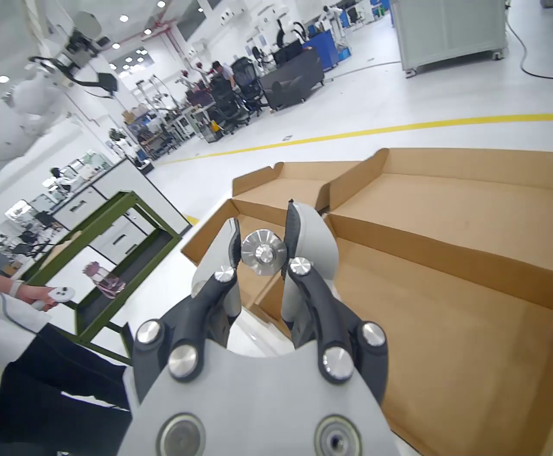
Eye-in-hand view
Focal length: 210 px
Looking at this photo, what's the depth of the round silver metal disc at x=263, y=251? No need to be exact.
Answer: 0.1 m
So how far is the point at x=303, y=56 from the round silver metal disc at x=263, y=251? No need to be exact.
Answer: 3.1 m
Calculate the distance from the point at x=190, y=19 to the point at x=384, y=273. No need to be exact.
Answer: 7.4 m
